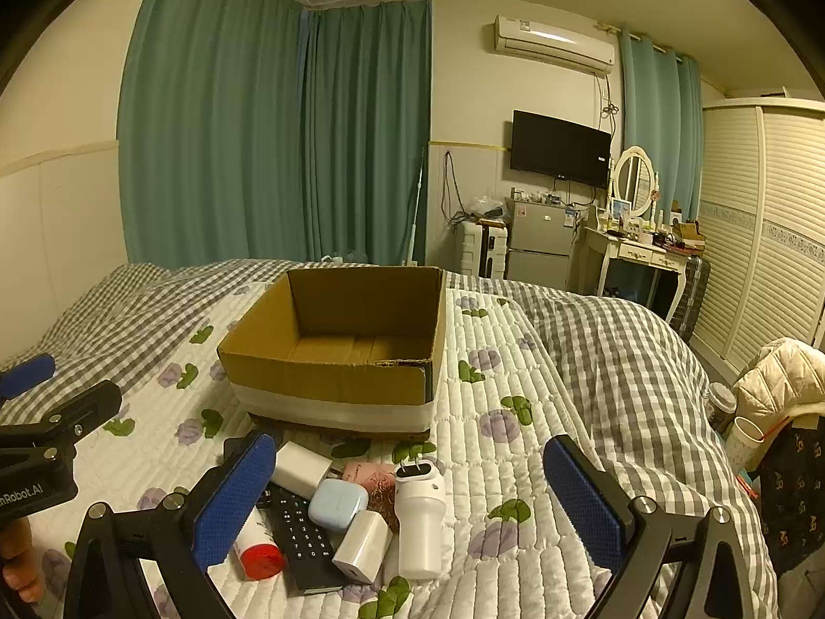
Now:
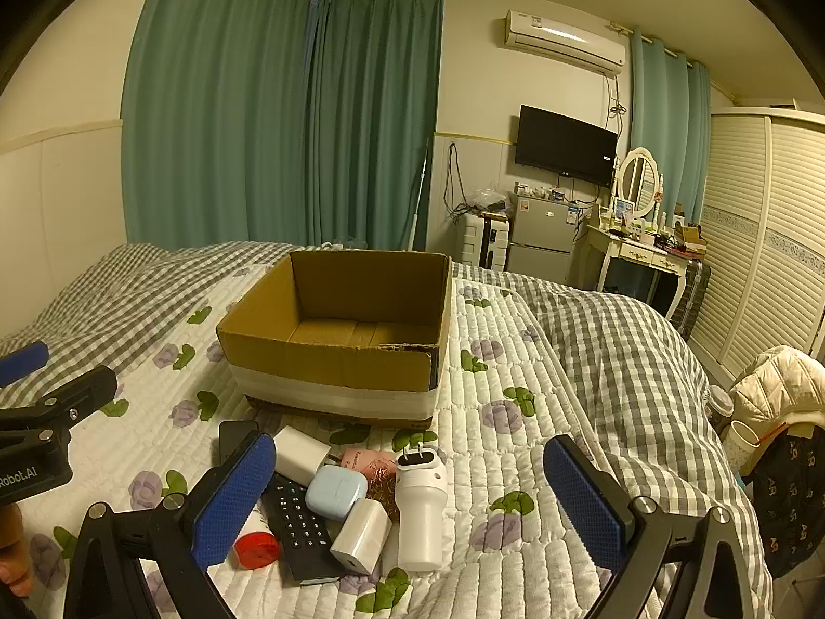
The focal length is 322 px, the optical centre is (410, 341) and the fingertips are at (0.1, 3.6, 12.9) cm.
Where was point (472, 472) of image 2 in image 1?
[471, 481]
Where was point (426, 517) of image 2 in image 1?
[424, 527]
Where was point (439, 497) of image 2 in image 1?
[437, 507]
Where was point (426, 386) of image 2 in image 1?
[422, 399]
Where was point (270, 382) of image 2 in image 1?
[271, 399]
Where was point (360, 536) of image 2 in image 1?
[361, 547]
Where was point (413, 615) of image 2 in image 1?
out of view
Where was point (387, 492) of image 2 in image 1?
[387, 503]
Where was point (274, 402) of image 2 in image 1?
[276, 419]
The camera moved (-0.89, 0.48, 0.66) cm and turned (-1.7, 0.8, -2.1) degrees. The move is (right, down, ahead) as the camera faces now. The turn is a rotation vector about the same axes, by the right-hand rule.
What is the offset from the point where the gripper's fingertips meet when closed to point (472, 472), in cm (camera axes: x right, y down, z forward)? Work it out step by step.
Same point in image 1: (471, 481)
Lens distortion: too large to triangulate
Depth ≈ 27.0 cm
Right of the camera ≈ 5.6 cm
Down from the camera ≈ 11.8 cm
From the fingertips = (right, down, depth) - fingertips = (5.6, 11.8, 27.0) - (0.1, 3.6, 12.9) = (5.5, 8.2, 14.1) cm
If I closed now, would that point be between the fingertips? no
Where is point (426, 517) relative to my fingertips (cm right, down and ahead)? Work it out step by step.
Same point in image 1: (424, 527)
Lens distortion: significant, but it mostly cancels in the depth
Without the rotation = (424, 527) rotated by (1.7, -0.8, 2.1) degrees = (413, 515)
Parallax in x = 413 - 426 = -13 px
Pixels from centre = 413 - 410 = 3 px
Depth = (focal length * move right - pixels from centre * move ahead) / parallax = (322 * (-0.89) - 3 * 0.66) / (-13) = (-286.58 - 1.98) / (-13) = -288.56 / (-13) = 22.2 cm
Right of the camera ≈ 1.2 cm
Down from the camera ≈ 13.7 cm
From the fingertips = (right, down, depth) - fingertips = (1.2, 13.7, 22.2) - (0.1, 3.6, 12.9) = (1.1, 10.1, 9.3) cm
If I closed now, would that point be between the fingertips? no
